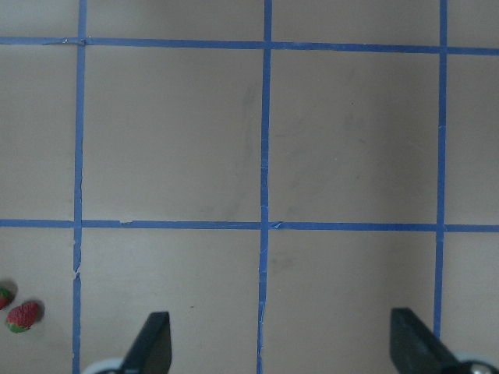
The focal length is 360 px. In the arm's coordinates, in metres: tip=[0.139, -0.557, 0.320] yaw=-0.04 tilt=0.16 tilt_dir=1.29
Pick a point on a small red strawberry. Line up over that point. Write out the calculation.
Small red strawberry: at (21, 317)
Where the gripper would land: (254, 243)
Error right in the image ≈ -0.292 m
Error up in the image ≈ -0.082 m
Image right, in the arm's axes = (cos(yaw), sin(yaw)) = (cos(-0.04), sin(-0.04)) = (0.999, -0.040)
Image up, in the arm's axes = (-sin(yaw), cos(yaw)) = (0.040, 0.999)
Move = error right × image right + error up × image up = -0.292 × (0.999, -0.040) + (-0.082) × (0.040, 0.999) = (-0.295, -0.070) m
New position = tip + move = (0.139, -0.557) + (-0.295, -0.070) = (-0.156, -0.627) m
Length of the move = √((-0.295)² + (-0.070)²) = 0.303 m
Lined up before the move (within 0.02 m)? 0.303 ≥ 0.02, so no
